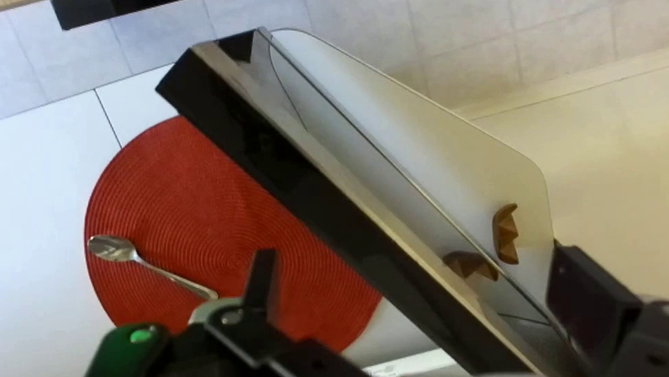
Input: In this picture, how far from the camera is the spot at (351, 367)?
Output: 3.6in
Input: Tell me how far it is between the spot at (517, 72) and the spot at (540, 101).
Output: 5.1in
Input: What's the camera's distance to the spot at (517, 72)?
Output: 50.0in
Input: In the actual world, the spot at (653, 195) is how far from the spot at (292, 344)?
Output: 31.4in
Input: What's the front-to-back distance from the spot at (653, 195) to the spot at (628, 90), relative to the camera?
Output: 14.4in
